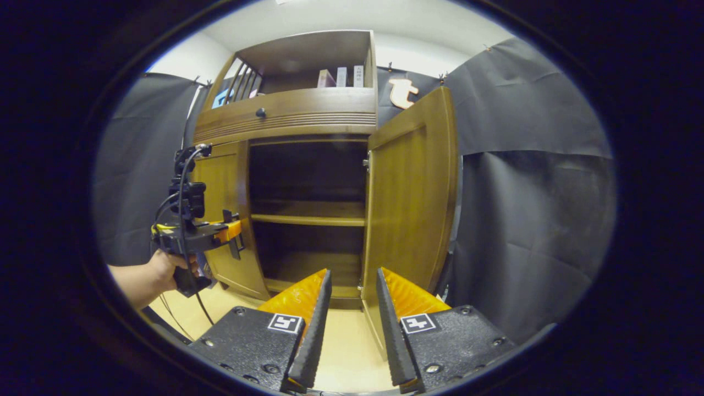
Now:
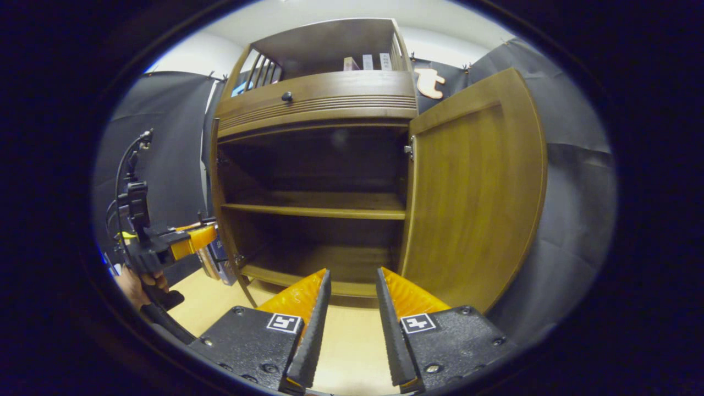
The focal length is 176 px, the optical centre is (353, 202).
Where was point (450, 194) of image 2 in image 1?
[392, 204]
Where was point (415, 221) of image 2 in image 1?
[371, 228]
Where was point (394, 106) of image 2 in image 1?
[355, 123]
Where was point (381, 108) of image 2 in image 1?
[344, 124]
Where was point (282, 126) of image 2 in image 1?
[256, 140]
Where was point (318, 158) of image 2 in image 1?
[290, 168]
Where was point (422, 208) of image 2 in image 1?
[375, 216]
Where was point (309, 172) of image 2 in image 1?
[282, 182]
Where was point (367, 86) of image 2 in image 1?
[334, 103]
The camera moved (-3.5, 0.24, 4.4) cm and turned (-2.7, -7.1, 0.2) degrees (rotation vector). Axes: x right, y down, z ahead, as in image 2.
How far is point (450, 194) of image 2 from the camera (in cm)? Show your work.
Same point in image 1: (392, 204)
Lens distortion: too large to triangulate
Estimated depth: about 20.0 cm
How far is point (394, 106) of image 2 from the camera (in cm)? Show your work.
Same point in image 1: (355, 123)
Lens distortion: too large to triangulate
Estimated depth: about 30.8 cm
